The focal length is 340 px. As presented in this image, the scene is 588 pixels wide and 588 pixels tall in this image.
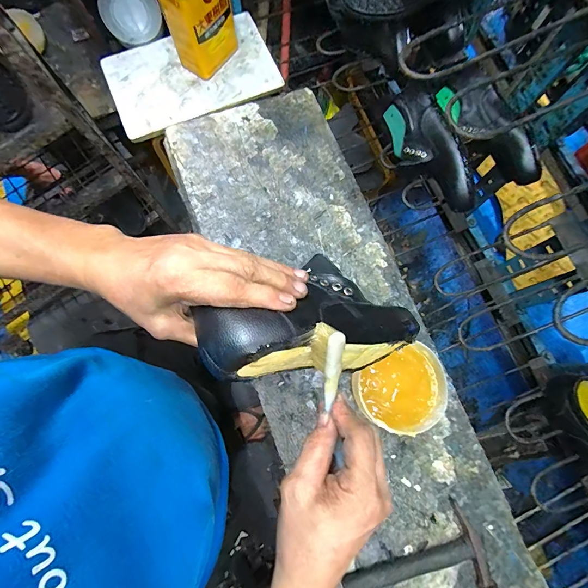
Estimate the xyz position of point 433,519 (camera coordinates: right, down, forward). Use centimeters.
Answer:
(23.4, 38.0, 57.7)

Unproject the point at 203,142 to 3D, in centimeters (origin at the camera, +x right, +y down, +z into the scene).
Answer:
(-19.1, -31.9, 72.4)

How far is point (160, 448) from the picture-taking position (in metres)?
0.311

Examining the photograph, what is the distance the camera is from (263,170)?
721mm

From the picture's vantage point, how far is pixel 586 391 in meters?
0.547

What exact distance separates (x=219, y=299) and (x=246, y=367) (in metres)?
0.059

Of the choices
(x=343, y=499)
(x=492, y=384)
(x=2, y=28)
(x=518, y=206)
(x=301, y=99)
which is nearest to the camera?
(x=343, y=499)

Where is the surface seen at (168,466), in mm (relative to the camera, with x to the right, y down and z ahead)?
(-112, 154, 306)

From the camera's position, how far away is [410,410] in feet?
1.909

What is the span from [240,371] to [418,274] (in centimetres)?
126.2

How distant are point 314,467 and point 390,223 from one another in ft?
4.306

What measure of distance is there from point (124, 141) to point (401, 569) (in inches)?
59.31

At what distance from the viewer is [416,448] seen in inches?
23.97

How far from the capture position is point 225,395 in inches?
45.40

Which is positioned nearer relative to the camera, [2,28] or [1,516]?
[1,516]

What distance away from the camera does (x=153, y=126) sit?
37.41 inches

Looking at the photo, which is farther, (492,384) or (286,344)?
(492,384)

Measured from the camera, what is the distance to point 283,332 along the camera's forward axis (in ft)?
0.896

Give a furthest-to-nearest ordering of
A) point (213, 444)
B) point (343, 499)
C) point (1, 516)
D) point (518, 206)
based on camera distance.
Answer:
point (518, 206), point (213, 444), point (343, 499), point (1, 516)

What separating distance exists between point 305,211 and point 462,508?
0.607 metres

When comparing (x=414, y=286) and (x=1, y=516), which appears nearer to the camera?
(x=1, y=516)

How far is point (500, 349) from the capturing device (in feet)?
4.331

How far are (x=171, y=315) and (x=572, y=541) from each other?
3.870ft
